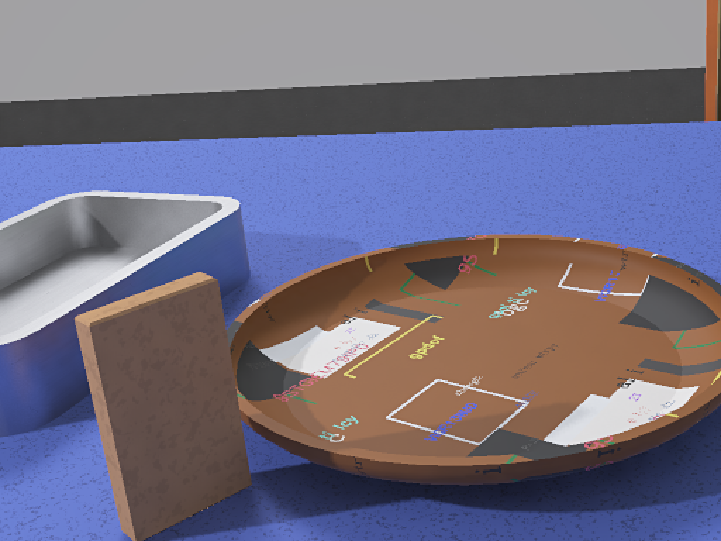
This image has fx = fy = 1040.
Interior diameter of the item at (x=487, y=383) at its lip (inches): 6.7 inches
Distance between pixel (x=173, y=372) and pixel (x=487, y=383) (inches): 4.5 inches
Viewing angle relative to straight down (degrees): 69 deg
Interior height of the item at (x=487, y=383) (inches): 0.6 inches
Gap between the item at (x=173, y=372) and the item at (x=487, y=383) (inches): 0.2 inches
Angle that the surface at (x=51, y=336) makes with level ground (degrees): 90 deg
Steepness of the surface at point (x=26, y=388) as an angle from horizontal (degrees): 90 deg
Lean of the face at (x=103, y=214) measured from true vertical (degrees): 0 deg
